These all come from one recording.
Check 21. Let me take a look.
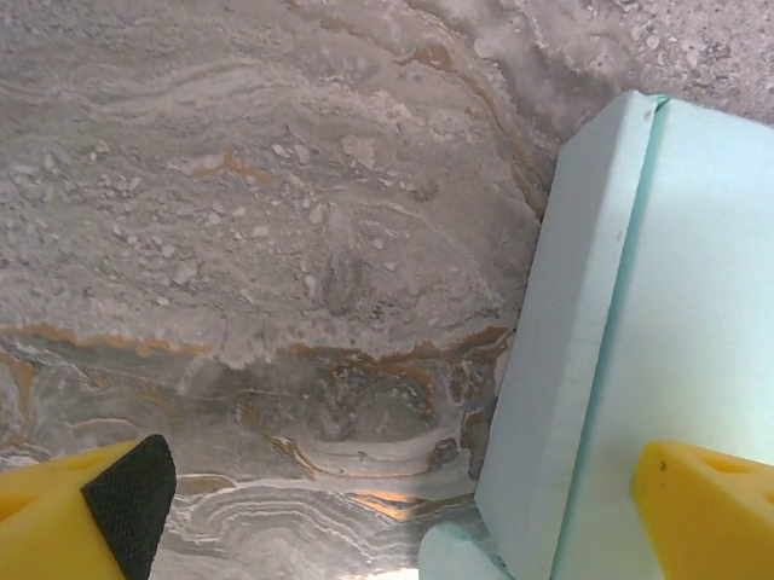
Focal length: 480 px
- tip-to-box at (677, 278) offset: right: 2 inches, up: 1 inch and forward: 1 inch
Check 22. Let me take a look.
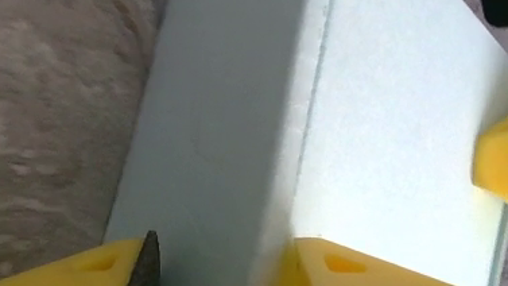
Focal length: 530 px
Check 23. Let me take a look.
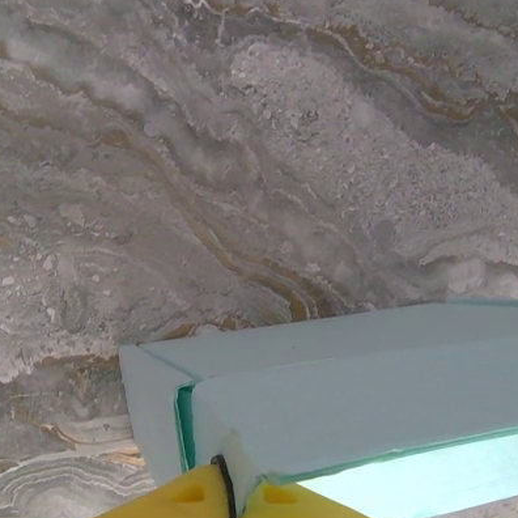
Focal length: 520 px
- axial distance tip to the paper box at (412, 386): 1 inch
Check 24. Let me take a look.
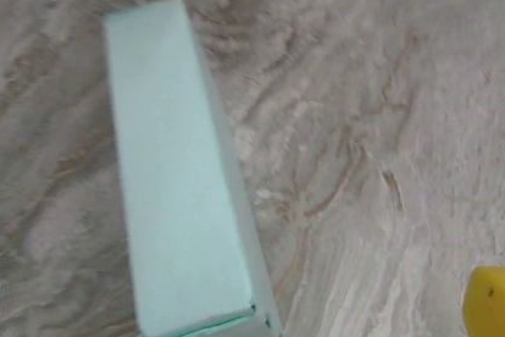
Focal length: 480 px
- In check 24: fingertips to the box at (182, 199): 3 inches
